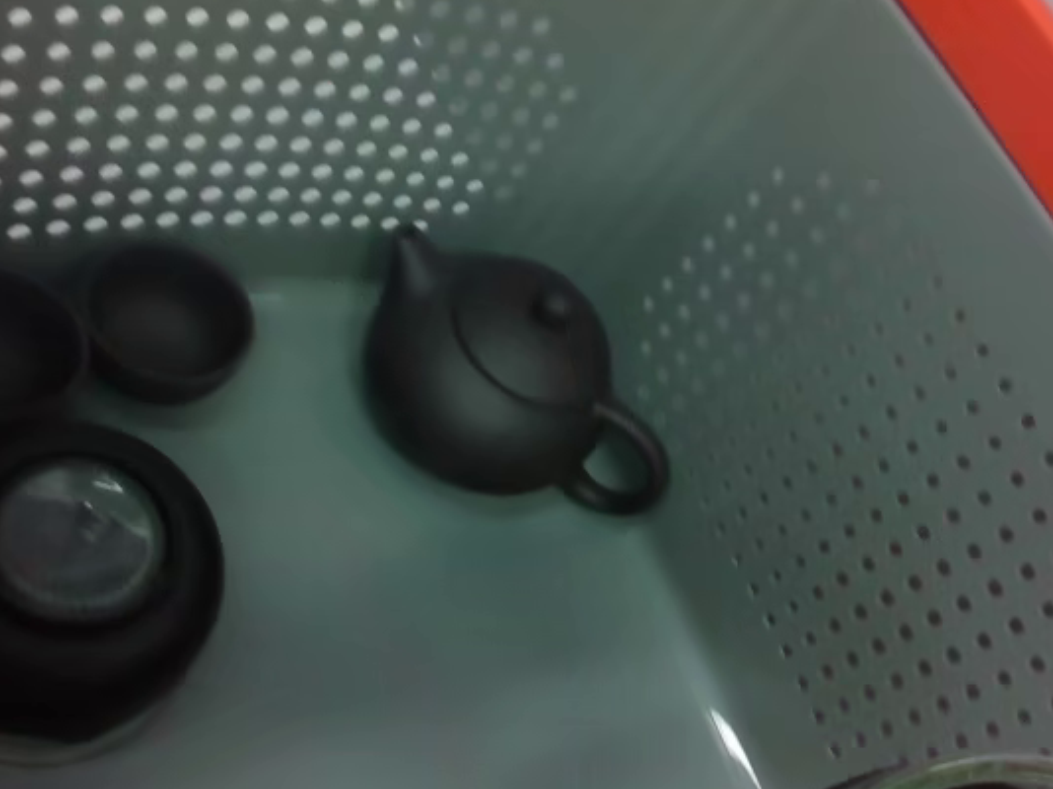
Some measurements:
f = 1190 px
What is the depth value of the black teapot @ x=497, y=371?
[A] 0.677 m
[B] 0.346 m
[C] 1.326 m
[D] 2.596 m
B
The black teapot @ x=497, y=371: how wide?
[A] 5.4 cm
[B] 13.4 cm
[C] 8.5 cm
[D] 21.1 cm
C
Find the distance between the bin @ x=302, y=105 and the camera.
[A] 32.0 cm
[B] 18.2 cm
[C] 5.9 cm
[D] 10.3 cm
A
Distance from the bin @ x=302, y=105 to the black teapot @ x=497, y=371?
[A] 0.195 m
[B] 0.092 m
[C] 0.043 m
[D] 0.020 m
B
